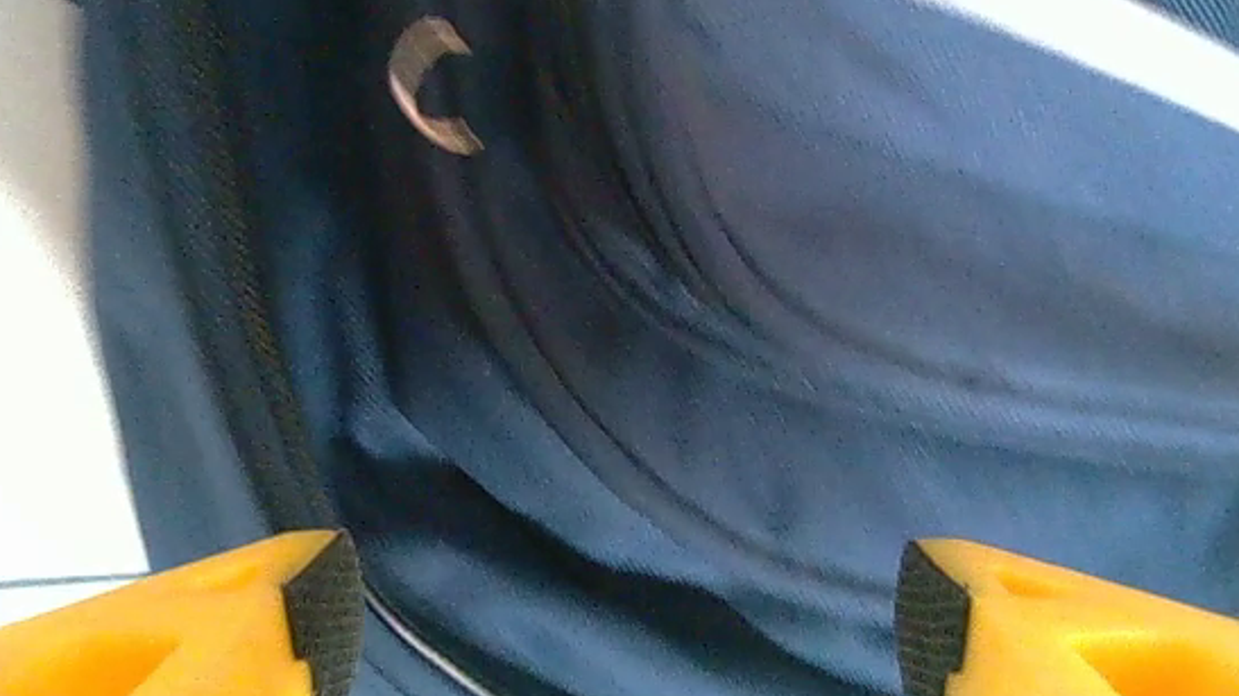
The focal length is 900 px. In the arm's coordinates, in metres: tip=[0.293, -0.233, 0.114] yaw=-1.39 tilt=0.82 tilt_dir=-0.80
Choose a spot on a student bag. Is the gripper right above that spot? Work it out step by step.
Student bag: at (959, 273)
Spot straight below the gripper: (401, 478)
Gap right in the picture: about 0.055 m
Gap up in the picture: about 0.031 m
Picture right, in the arm's axes = (cos(yaw), sin(yaw)) = (cos(-1.39), sin(-1.39)) = (0.180, -0.984)
Picture up, in the arm's axes = (-sin(yaw), cos(yaw)) = (0.984, 0.180)
Move = gap right * picture right + gap up * picture up = 0.055 * (0.180, -0.984) + 0.031 * (0.984, 0.180) = (0.040, -0.049) m
New position = tip + move = (0.293, -0.233) + (0.040, -0.049) = (0.333, -0.282) m
Distance to move = sqrt(0.040^2 + (-0.049)^2) = 0.063 m
Lined up (within 0.02 m)? 0.063 >= 0.02, so no
